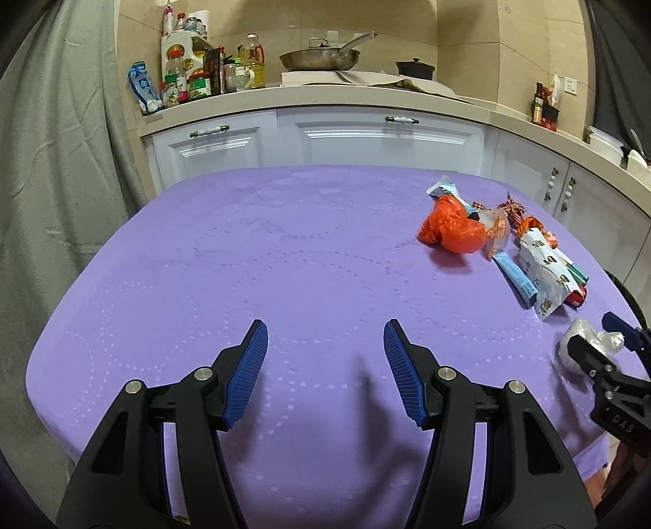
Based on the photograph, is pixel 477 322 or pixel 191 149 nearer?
pixel 477 322

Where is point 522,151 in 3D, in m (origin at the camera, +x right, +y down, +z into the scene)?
(0.696, -0.399, 0.628)

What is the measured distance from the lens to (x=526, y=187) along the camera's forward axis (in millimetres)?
658

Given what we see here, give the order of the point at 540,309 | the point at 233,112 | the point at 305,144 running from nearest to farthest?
1. the point at 540,309
2. the point at 233,112
3. the point at 305,144

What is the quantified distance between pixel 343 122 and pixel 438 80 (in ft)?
3.10

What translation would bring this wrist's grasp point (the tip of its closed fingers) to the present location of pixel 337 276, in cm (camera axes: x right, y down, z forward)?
(0.9, -2.4, 9.1)

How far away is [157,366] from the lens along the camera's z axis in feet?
0.46

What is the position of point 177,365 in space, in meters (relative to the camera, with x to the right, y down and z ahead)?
(-0.106, 0.072, 0.145)

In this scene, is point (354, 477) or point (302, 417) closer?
point (354, 477)

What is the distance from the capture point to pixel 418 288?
207 millimetres

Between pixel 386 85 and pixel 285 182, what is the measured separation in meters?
0.58

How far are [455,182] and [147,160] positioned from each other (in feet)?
2.78

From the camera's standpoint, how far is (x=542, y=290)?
0.574 ft

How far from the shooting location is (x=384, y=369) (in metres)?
0.15

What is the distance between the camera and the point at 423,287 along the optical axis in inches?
8.18

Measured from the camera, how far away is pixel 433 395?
0.225 feet

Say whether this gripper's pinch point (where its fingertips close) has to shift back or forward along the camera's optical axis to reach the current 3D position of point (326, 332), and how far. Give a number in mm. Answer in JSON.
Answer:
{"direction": "forward", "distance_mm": 44}

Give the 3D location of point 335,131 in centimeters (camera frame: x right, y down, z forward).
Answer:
(2.6, -40.8, 70.2)

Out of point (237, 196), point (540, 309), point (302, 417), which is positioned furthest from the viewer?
point (237, 196)

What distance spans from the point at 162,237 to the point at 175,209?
0.09 m

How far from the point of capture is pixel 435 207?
0.839 feet

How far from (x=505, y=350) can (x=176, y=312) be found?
269mm

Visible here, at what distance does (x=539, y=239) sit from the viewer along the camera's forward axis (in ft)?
0.68

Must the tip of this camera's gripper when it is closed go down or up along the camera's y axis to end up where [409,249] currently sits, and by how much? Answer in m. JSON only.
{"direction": "up", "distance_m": 0.050}

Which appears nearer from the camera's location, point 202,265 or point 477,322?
point 477,322

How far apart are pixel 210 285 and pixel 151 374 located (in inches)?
3.90

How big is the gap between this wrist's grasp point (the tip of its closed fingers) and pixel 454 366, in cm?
9.6
